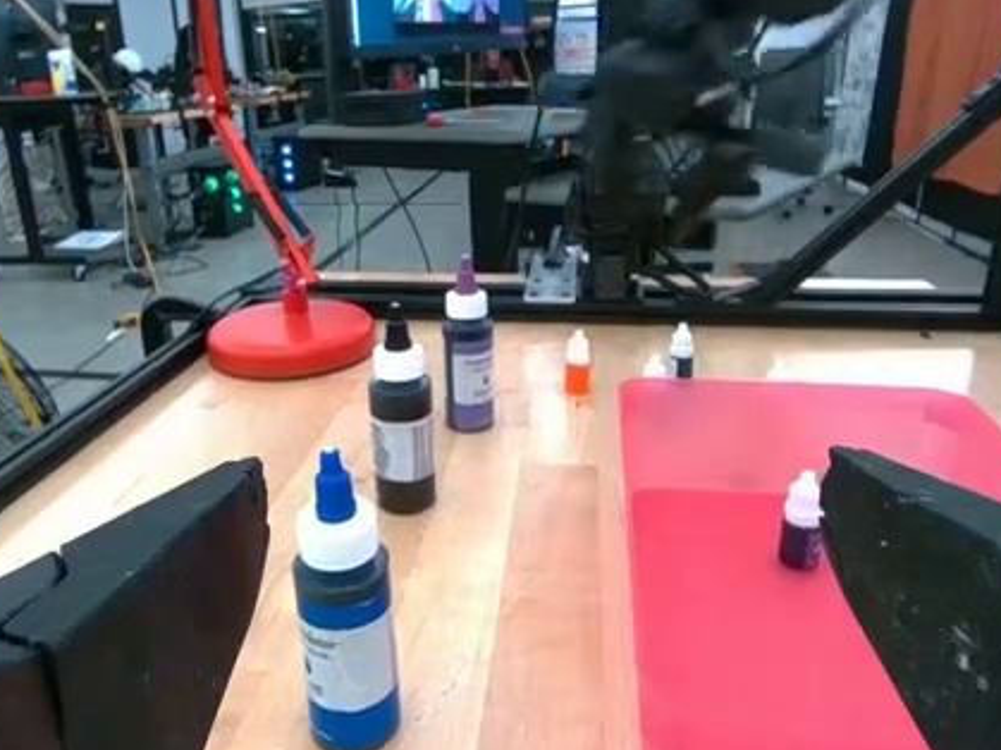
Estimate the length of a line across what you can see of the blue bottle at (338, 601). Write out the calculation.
True size: about 3.4 cm
Edge pixels: (296, 606), (391, 597)
Size in the image = sqrt((391 - 296)^2 + (606 - 597)^2) = 95 px
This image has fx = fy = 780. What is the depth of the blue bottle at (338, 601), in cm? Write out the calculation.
Depth = focal length * true size / size in the image = 780 * 3.4 / 95 = 27.9 cm
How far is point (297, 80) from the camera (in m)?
4.322
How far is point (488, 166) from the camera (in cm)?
115.3
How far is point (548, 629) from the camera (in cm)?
35.7
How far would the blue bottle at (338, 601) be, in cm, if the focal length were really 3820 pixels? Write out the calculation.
Depth = focal length * true size / size in the image = 3820 * 3.4 / 95 = 136.7 cm
